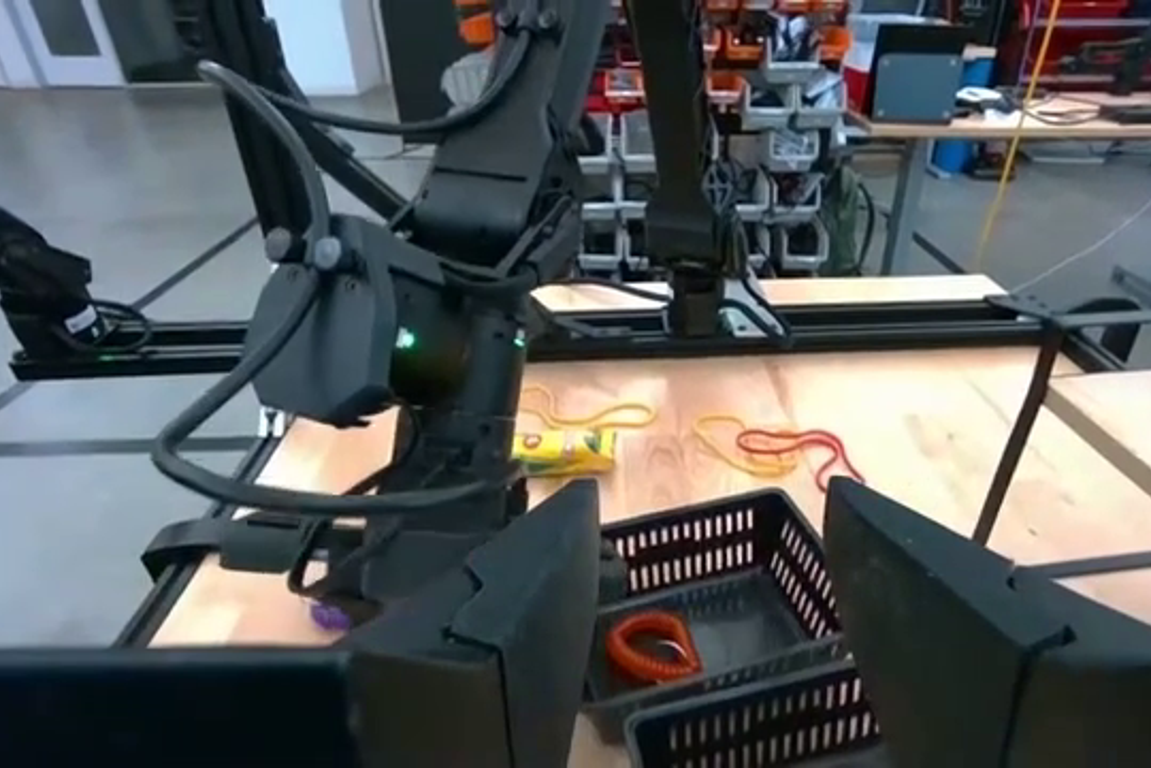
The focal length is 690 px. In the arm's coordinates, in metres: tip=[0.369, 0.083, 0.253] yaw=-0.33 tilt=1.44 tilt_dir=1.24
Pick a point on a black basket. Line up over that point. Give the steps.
Black basket: pixel (721, 555)
Going straight down, the gripper lands: below the image
Gap right in the image ≈ 0.027 m
Gap up in the image ≈ 0.238 m
Image right, in the arm's axes = (cos(yaw), sin(yaw)) = (cos(-0.33), sin(-0.33)) = (0.946, -0.324)
Image up, in the arm's axes = (-sin(yaw), cos(yaw)) = (0.324, 0.946)
Move = gap right * image right + gap up * image up = 0.027 * (0.946, -0.324) + 0.238 * (0.324, 0.946) = (0.103, 0.216) m
New position = tip + move = (0.369, 0.083) + (0.103, 0.216) = (0.472, 0.299) m
Length of the move = sqrt(0.103^2 + 0.216^2) = 0.239 m
Lined up before moving (within 0.02 m)? 0.239 >= 0.02, so no
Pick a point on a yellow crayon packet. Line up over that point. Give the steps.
Yellow crayon packet: pixel (557, 451)
Going straight down, the gripper lands: below the image
Gap right in the image ≈ -0.082 m
Gap up in the image ≈ 0.340 m
Image right, in the arm's axes = (cos(yaw), sin(yaw)) = (cos(-0.33), sin(-0.33)) = (0.946, -0.324)
Image up, in the arm's axes = (-sin(yaw), cos(yaw)) = (0.324, 0.946)
Move = gap right * image right + gap up * image up = -0.082 * (0.946, -0.324) + 0.340 * (0.324, 0.946) = (0.033, 0.348) m
New position = tip + move = (0.369, 0.083) + (0.033, 0.348) = (0.402, 0.431) m
Length of the move = sqrt(0.033^2 + 0.348^2) = 0.350 m
Lined up before moving (within 0.02 m)? 0.350 >= 0.02, so no
